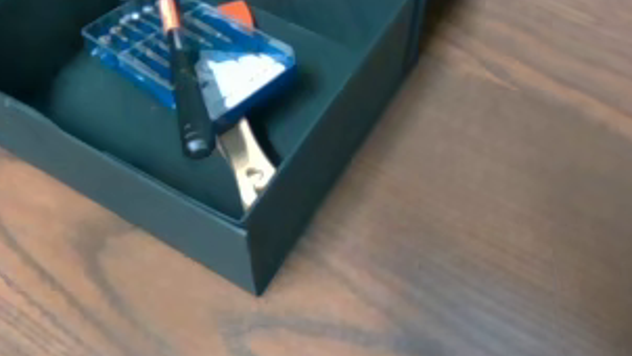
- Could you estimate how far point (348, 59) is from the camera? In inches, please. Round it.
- 17 inches.
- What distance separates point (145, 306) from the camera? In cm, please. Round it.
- 36 centimetres.
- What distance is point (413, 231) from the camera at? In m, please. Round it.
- 0.39 metres.
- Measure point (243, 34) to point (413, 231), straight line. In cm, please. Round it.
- 15 centimetres.
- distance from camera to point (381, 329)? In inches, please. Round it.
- 14 inches.
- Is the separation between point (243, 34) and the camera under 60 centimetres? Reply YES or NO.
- YES.
